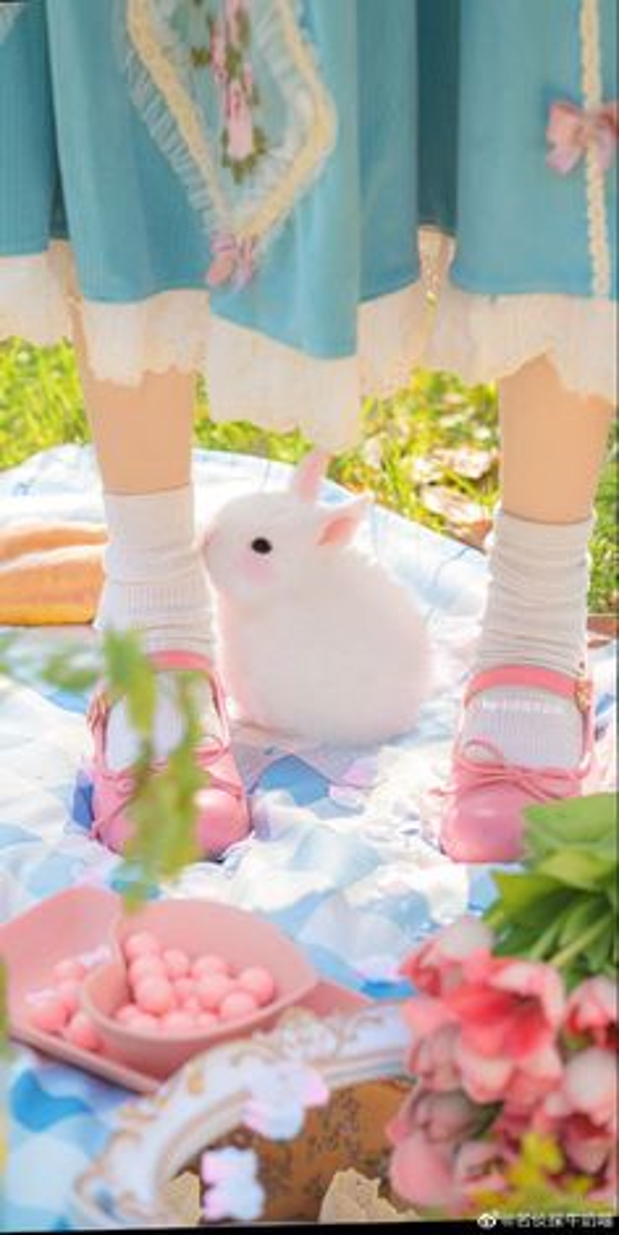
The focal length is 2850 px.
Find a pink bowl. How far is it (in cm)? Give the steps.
Position in the image: (195, 940)
Opposite edges: (93, 1018), (287, 940)
Span in the image = sqrt((287 - 93)^2 + (1018 - 940)^2) = 209 px
Real span ≈ 10.1 cm
Depth = focal length * real span / span in the image = 2850 * 10.1 / 209 = 137.7 cm
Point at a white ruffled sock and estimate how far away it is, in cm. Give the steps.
Position in the image: (156, 607)
Opposite edges: (153, 494), (161, 759)
Span in the image = sqrt((161 - 153)^2 + (759 - 494)^2) = 265 px
Real span ≈ 15.1 cm
Depth = focal length * real span / span in the image = 2850 * 15.1 / 265 = 162.4 cm
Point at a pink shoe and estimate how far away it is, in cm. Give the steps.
Position in the image: (211, 759)
Opposite edges: (93, 701), (239, 840)
Span in the image = sqrt((239 - 93)^2 + (840 - 701)^2) = 202 px
Real span ≈ 11.2 cm
Depth = focal length * real span / span in the image = 2850 * 11.2 / 202 = 158.0 cm
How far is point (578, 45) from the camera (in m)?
1.382
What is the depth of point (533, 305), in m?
1.422
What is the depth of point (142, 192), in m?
1.488
